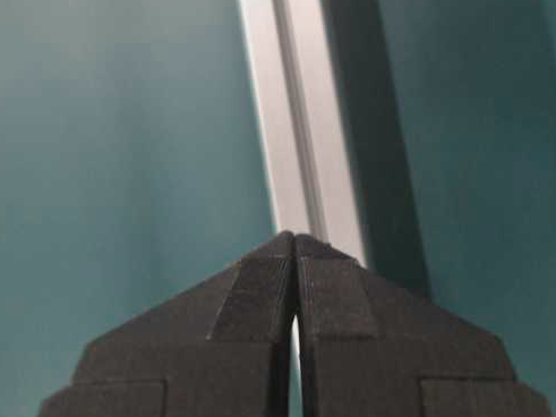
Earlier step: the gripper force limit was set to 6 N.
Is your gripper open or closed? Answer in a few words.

Closed, or very nearly so.

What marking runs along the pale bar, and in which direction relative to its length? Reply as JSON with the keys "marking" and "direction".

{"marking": "dark groove", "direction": "lengthwise"}

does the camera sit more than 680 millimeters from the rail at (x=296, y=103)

no

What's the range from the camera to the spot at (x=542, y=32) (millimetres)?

approximately 292 millimeters

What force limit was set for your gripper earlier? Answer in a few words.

6 N

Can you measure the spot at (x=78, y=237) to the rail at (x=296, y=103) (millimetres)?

approximately 112 millimeters

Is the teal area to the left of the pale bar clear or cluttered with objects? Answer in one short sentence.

The teal area to the left of the pale bar is clear.

